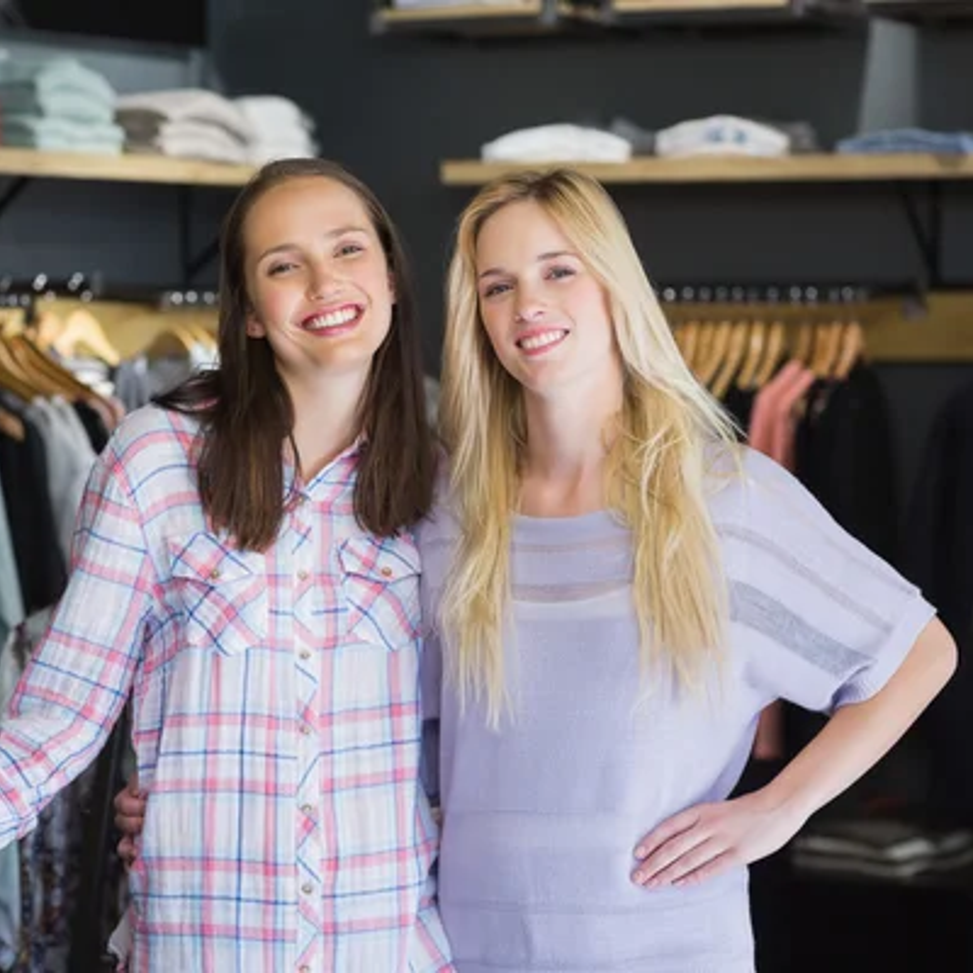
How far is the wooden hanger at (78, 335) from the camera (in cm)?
566.4
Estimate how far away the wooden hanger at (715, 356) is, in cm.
560.2
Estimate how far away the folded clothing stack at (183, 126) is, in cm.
582.4
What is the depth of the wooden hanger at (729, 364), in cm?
561.7
